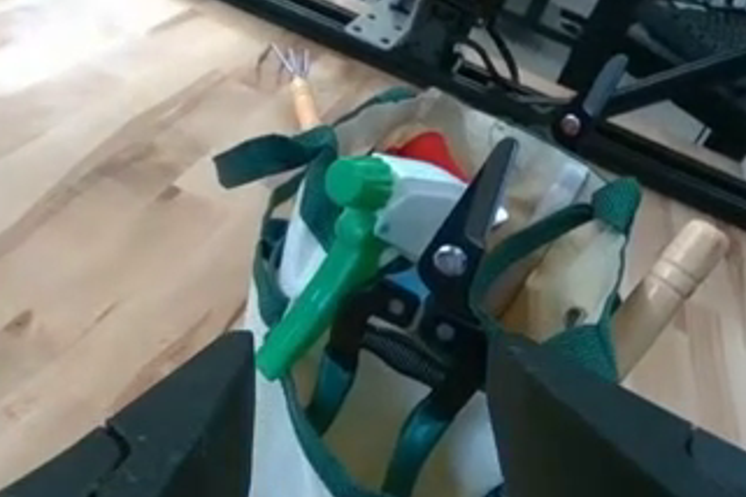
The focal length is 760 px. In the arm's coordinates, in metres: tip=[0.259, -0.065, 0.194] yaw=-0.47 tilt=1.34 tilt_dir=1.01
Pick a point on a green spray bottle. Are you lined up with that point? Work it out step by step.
Green spray bottle: pixel (324, 298)
Spot straight below the gripper: below the picture
Error right in the picture ≈ 0.020 m
Error up in the picture ≈ 0.096 m
Picture right, in the arm's axes = (cos(yaw), sin(yaw)) = (cos(-0.47), sin(-0.47)) = (0.892, -0.453)
Picture up, in the arm's axes = (-sin(yaw), cos(yaw)) = (0.453, 0.892)
Move = error right * picture right + error up * picture up = 0.020 * (0.892, -0.453) + 0.096 * (0.453, 0.892) = (0.061, 0.077) m
Goal = tip + move = (0.259, -0.065) + (0.061, 0.077) = (0.320, 0.012) m
Length of the move = sqrt(0.061^2 + 0.077^2) = 0.098 m
Lined up (within 0.02 m)? 0.098 >= 0.02, so no
